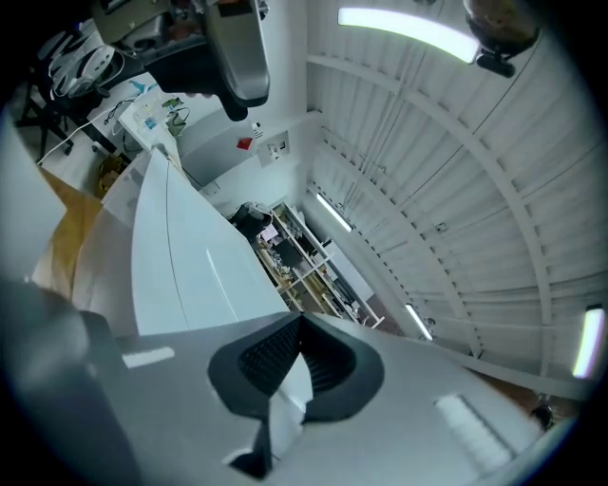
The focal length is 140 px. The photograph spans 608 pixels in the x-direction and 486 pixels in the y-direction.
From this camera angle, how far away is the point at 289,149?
2762 millimetres

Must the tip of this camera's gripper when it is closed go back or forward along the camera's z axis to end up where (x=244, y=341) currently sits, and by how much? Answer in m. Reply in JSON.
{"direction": "back", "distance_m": 0.044}

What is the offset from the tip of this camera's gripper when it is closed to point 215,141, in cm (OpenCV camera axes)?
(-102.5, -122.0, 123.1)

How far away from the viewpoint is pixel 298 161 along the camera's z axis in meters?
3.219

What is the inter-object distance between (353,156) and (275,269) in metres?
2.794

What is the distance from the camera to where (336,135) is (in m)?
2.542

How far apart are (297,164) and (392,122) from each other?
226.7 centimetres

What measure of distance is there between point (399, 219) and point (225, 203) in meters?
3.554

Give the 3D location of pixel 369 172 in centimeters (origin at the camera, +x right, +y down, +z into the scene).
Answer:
(131.0, -135.6, 253.3)

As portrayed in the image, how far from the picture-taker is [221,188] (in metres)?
2.460

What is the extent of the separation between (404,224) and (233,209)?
3643 millimetres

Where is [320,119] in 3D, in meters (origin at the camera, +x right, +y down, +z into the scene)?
(0.376, -2.569, 2.480)

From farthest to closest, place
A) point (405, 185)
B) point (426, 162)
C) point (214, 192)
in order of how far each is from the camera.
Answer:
point (214, 192), point (405, 185), point (426, 162)

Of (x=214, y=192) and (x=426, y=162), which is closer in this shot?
(x=426, y=162)

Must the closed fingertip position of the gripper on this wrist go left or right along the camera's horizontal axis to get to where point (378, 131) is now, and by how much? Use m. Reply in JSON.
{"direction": "right", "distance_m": 1.212}

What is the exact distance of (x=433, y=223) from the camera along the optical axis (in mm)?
1914

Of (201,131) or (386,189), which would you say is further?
(386,189)

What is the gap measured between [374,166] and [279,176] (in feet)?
6.888

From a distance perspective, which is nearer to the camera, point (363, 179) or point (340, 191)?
point (363, 179)

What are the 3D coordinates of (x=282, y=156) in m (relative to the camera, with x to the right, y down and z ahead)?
(-0.433, -1.820, 2.805)

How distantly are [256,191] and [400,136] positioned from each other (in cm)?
297.8

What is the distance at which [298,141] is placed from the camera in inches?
107.08

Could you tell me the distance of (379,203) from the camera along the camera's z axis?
100.72 inches

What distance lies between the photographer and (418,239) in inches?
90.86

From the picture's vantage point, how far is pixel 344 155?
2.766m

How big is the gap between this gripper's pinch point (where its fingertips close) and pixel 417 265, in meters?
3.606

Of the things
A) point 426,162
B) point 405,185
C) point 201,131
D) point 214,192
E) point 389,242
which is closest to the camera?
point 201,131
